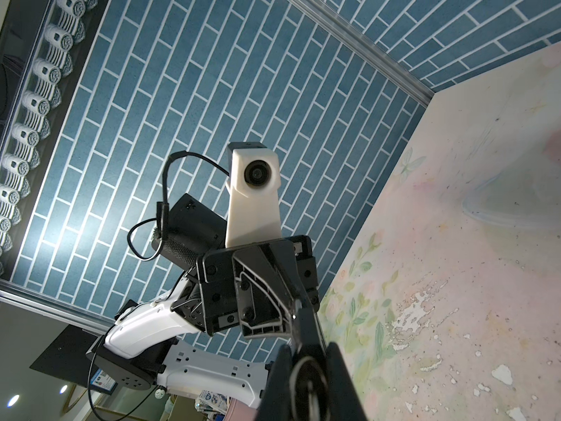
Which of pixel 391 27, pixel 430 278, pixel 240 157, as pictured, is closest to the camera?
pixel 240 157

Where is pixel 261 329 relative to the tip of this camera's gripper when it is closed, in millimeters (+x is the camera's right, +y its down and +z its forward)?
(-22, 22, 69)

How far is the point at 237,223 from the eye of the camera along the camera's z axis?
18.7 cm

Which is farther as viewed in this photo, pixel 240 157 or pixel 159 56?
pixel 159 56

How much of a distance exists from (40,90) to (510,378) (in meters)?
1.036

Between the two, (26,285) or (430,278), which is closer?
(430,278)

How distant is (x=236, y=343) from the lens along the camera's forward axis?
31.98 inches

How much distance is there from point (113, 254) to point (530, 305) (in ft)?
3.005

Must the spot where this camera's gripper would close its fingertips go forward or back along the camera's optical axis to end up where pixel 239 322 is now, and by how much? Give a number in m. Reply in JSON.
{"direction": "forward", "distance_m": 0.090}

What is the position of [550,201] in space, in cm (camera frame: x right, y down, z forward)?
(34.1, -1.2, 26.4)

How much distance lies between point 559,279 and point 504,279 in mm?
55

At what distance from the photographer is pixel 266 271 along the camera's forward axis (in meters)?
0.148

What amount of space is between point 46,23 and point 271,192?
80.7 cm

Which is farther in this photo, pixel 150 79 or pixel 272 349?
pixel 272 349

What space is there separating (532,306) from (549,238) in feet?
0.264

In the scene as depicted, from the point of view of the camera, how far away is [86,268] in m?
0.746

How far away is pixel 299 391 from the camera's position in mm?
69

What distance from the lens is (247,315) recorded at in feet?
0.547

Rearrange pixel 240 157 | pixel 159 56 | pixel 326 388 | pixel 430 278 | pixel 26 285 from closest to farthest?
1. pixel 326 388
2. pixel 240 157
3. pixel 430 278
4. pixel 159 56
5. pixel 26 285

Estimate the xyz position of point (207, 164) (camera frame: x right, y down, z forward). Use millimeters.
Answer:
(-201, -119, 705)

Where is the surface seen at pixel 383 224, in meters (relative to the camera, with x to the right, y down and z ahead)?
(0.272, 0.036, 0.593)

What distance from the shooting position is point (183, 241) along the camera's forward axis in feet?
0.765

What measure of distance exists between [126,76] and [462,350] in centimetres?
88.1

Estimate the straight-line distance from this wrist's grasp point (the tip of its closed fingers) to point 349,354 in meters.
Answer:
0.494

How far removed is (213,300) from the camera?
176mm

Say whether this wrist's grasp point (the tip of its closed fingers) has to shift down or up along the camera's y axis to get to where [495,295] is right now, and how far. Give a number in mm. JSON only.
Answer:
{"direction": "down", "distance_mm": 49}

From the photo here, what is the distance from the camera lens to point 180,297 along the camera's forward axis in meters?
0.297
